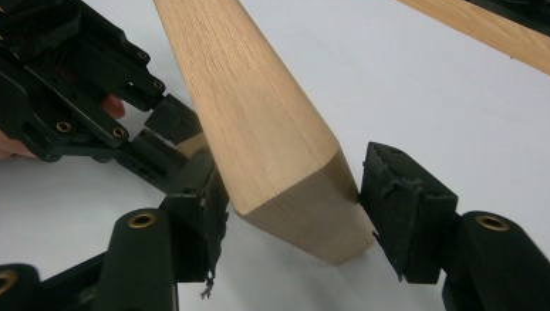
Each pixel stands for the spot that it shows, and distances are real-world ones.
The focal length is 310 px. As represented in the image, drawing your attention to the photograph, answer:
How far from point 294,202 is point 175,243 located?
0.03 meters

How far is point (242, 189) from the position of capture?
74 millimetres

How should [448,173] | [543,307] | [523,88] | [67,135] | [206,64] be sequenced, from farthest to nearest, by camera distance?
[523,88] > [448,173] > [67,135] > [206,64] > [543,307]

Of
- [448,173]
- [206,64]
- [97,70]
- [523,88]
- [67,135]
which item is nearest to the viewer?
[206,64]

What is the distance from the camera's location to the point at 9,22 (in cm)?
12.6

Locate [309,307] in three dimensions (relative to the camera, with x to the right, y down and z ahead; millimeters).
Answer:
(18, 79, 162)

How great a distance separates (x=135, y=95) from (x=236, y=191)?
0.13 meters

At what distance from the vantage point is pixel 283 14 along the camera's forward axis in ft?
1.05

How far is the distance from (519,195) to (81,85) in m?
0.28

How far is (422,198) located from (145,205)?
17.1 centimetres

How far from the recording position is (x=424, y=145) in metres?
0.22

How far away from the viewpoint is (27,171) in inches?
8.18

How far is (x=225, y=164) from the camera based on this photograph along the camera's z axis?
7.6 cm

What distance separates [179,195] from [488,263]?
62 mm

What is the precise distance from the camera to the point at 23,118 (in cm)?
11.5

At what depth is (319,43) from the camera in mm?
292

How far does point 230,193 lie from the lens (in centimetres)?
7.5

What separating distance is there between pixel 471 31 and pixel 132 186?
14.47 inches

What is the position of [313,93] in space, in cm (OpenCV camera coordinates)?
(3.1, -5.1, 25.4)

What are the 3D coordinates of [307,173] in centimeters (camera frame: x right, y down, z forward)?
(0.7, 0.4, 7.1)

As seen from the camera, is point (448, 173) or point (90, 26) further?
point (448, 173)

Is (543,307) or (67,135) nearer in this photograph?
(543,307)

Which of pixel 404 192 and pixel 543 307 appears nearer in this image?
pixel 543 307
